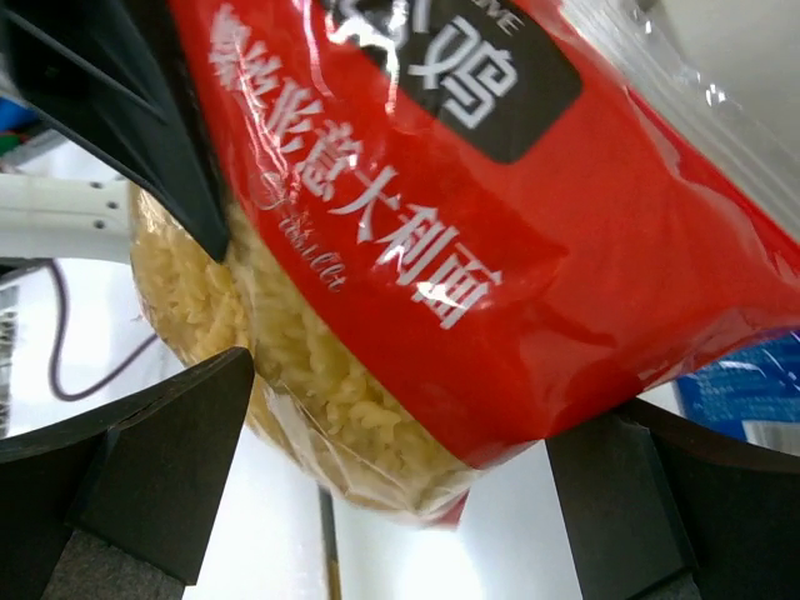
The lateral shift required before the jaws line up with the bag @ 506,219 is 2.2 cm to the right.
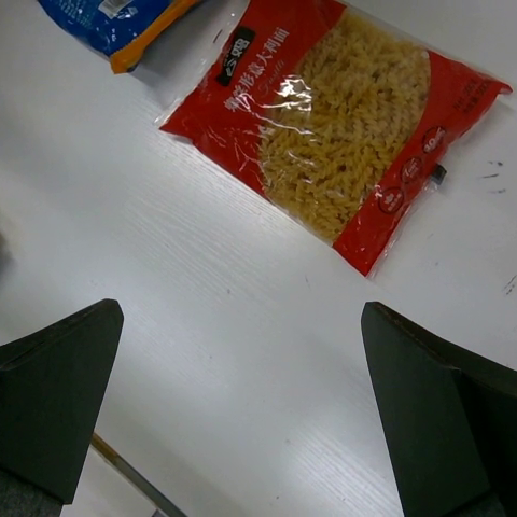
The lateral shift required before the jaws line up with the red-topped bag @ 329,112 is 6.1 cm to the right.
